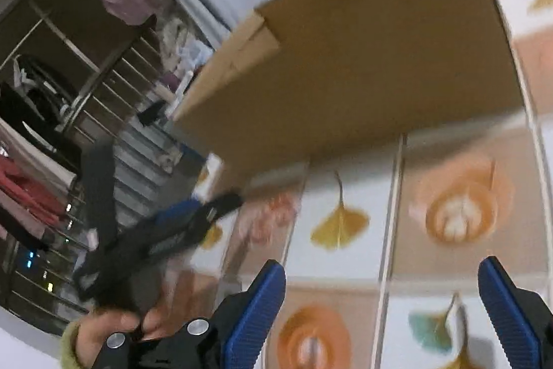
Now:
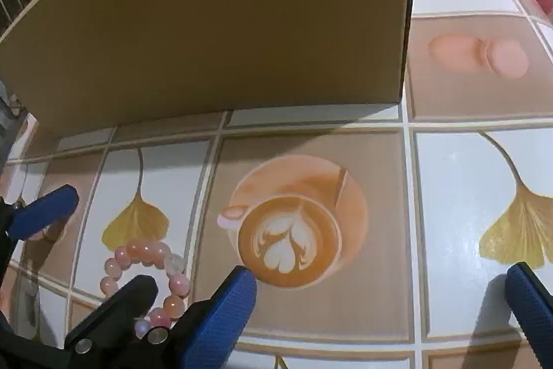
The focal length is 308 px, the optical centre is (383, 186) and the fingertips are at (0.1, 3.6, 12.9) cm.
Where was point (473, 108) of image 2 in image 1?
out of view
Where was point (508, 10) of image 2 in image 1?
out of view
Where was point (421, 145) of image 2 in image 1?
[544, 135]
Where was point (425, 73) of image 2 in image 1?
[539, 81]
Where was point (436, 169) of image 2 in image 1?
out of view
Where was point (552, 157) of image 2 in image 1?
out of view
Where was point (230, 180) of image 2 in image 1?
[413, 183]
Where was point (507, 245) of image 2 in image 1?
out of view
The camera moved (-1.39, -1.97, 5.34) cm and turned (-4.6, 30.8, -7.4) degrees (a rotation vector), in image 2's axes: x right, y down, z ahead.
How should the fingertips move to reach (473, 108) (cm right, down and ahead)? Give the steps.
In image 1: out of view, so can't triangulate
Depth ≈ 14.6 cm
Right of the camera ≈ 4.5 cm
Down from the camera ≈ -3.9 cm
From the fingertips = (right, down, depth) − fingertips = (4.5, -3.9, 14.6) − (0.1, 3.6, 12.9) = (4.4, -7.5, 1.7) cm
Is that point where the fingertips would close? no
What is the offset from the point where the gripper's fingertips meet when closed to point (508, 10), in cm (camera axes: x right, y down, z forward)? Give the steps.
In image 1: out of view, so can't triangulate
Depth ≈ 18.5 cm
Right of the camera ≈ 9.1 cm
Down from the camera ≈ -12.8 cm
From the fingertips = (right, down, depth) − fingertips = (9.1, -12.8, 18.5) − (0.1, 3.6, 12.9) = (9.0, -16.4, 5.6) cm
Is that point where the fingertips would close? no
